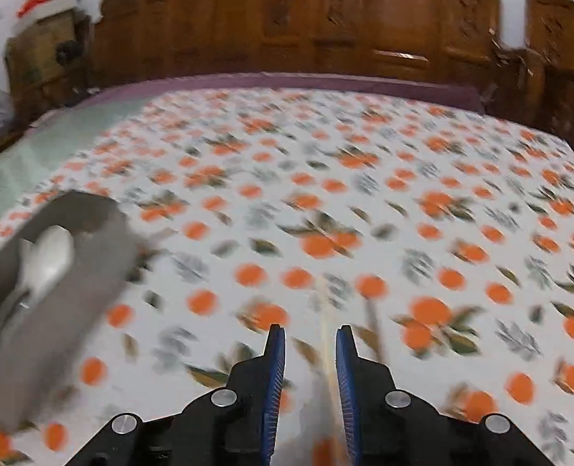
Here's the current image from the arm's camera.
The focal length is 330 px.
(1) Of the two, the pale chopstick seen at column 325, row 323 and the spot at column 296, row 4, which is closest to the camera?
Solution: the pale chopstick seen at column 325, row 323
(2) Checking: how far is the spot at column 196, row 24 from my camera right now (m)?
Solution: 1.251 m
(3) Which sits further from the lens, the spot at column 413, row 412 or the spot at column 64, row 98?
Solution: the spot at column 64, row 98
